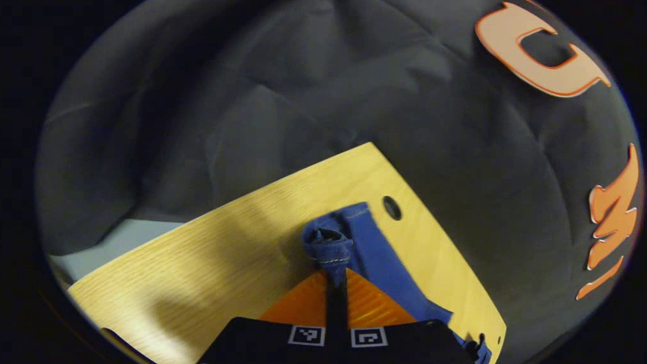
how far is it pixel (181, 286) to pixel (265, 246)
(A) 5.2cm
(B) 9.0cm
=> (B)
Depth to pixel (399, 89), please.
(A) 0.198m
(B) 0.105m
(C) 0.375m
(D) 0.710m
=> (C)
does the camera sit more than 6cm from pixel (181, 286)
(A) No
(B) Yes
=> (B)
